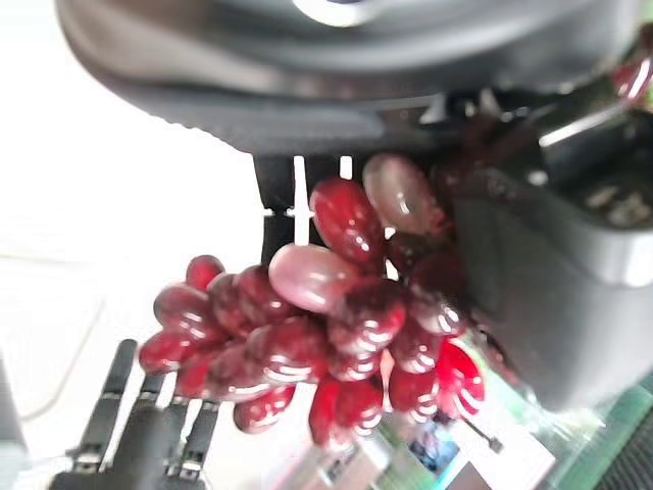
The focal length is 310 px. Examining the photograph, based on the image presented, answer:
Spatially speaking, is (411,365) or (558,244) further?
(411,365)

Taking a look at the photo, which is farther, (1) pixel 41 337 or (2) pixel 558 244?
(1) pixel 41 337

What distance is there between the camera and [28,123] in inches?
19.22

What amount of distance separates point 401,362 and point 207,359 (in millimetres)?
63

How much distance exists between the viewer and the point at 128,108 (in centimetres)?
56.7

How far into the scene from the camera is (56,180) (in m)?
0.555

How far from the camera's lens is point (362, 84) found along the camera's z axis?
5.0 cm

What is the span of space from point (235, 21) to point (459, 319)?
69 mm

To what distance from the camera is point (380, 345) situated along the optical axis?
0.252ft

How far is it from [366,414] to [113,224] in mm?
759

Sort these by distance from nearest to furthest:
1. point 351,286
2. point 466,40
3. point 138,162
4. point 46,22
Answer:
point 466,40 → point 351,286 → point 46,22 → point 138,162

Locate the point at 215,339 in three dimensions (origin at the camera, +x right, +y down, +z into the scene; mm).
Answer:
(-43, 29, 105)

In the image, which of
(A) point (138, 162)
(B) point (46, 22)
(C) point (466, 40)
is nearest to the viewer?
(C) point (466, 40)

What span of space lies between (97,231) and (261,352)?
749 mm

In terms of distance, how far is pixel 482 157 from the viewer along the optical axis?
0.191 ft

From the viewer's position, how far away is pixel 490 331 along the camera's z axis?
6.6 cm

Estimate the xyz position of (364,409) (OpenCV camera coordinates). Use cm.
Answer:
(0.7, 4.6, 9.3)

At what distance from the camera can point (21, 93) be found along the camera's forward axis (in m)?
0.464

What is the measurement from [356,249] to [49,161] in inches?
27.52

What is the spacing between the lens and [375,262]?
8.4 cm

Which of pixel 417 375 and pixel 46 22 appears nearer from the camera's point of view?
pixel 417 375

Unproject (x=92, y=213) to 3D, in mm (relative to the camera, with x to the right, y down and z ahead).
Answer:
(-499, -80, 623)

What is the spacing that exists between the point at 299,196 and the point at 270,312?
4.3 centimetres
